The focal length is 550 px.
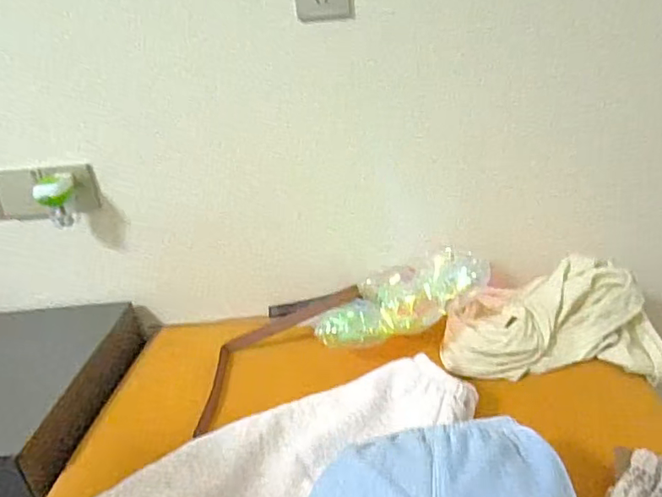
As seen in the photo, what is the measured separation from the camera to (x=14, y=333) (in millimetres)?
1183

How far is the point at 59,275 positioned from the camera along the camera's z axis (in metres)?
1.253

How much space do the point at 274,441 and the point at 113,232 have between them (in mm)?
561

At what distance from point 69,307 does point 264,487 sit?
2.620 ft

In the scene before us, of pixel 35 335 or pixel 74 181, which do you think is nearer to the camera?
pixel 74 181

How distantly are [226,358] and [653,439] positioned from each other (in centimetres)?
63.9

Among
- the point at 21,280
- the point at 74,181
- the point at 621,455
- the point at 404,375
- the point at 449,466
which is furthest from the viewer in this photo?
the point at 21,280

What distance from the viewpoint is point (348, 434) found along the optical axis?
707mm

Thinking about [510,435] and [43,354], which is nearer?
[510,435]

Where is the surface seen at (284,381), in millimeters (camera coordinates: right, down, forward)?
(-76, 224, 936)

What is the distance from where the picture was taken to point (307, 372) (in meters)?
0.948

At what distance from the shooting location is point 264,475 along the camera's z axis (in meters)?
0.671

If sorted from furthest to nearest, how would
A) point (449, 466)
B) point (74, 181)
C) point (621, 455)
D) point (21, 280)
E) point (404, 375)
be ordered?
point (21, 280) > point (74, 181) > point (404, 375) > point (621, 455) > point (449, 466)

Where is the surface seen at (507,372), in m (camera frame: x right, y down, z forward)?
(0.261, 0.183, 0.797)

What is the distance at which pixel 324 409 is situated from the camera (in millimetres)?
749

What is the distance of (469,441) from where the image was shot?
0.547m

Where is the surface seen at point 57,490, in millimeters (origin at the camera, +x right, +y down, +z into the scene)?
(-372, 331, 784)

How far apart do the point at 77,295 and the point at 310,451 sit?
2.629 ft

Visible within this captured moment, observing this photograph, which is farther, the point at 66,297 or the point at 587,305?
the point at 66,297

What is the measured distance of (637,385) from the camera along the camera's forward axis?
2.567 ft

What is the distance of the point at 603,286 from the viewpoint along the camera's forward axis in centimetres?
83.6

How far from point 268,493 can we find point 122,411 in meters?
0.385

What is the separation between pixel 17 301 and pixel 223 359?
1.842 feet
